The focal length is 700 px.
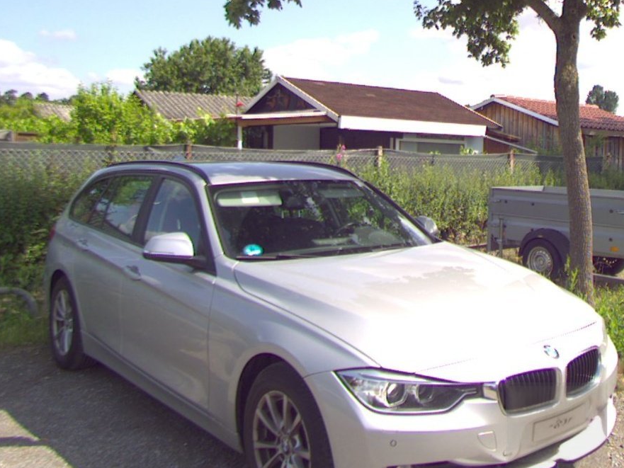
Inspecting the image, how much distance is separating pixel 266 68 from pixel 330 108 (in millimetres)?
40036

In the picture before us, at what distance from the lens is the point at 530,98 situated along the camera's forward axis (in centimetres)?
1868

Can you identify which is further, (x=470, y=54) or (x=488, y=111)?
(x=488, y=111)

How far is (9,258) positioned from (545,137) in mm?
13090

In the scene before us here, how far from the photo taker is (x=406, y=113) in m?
14.3

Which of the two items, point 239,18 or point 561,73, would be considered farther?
point 561,73

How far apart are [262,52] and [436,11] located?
4576cm

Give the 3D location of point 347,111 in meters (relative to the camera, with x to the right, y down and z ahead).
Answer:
(0.69, -2.25, 13.32)

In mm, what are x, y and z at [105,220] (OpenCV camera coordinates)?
(-1366, -102, 5048)

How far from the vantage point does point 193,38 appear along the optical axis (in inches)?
1982

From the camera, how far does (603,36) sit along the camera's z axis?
795cm

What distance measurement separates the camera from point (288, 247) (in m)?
5.01

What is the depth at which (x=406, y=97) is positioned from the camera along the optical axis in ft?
51.3

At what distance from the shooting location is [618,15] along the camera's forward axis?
24.9ft

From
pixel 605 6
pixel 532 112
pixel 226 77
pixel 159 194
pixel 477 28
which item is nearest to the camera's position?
pixel 159 194

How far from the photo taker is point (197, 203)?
408 cm

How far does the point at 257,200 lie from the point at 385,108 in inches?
415

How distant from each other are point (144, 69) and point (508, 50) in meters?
46.8

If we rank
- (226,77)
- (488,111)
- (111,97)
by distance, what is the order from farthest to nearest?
(226,77) > (488,111) > (111,97)

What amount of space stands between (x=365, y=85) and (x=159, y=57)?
38.6m

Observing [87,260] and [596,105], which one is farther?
[596,105]

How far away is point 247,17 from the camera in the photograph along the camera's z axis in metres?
5.14

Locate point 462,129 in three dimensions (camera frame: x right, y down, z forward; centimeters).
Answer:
(324, -213, 1467)
